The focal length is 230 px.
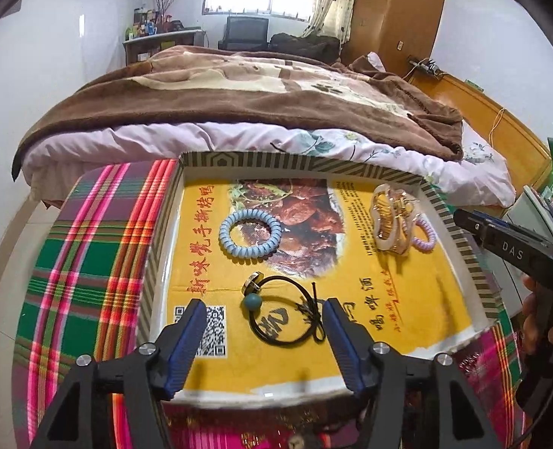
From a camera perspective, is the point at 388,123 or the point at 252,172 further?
the point at 388,123

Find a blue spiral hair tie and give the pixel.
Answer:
(250, 233)

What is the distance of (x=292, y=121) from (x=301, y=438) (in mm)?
560

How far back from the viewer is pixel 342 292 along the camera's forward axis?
18.0cm

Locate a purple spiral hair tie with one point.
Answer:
[425, 238]

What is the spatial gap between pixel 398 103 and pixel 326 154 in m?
1.025

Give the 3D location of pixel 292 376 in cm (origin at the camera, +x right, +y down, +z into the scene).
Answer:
(1.2, 10.2, 13.2)

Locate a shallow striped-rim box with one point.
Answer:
(468, 249)

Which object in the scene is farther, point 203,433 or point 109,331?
point 109,331

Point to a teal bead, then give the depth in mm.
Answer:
[252, 302], 153 mm

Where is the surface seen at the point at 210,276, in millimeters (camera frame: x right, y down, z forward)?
(-52, 40, 174)

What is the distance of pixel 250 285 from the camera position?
16.1cm

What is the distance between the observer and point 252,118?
0.485 m

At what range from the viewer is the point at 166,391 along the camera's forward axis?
5.5 centimetres

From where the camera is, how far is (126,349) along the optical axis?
0.123 m

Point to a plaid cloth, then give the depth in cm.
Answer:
(79,261), 15.8 cm

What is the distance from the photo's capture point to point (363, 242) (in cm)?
22.1

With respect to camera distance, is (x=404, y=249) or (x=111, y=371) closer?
(x=111, y=371)

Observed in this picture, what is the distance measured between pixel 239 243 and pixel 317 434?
0.543 ft

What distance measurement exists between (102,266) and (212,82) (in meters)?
0.715

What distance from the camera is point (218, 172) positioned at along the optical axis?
0.252 metres

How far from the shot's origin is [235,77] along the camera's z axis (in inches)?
28.86
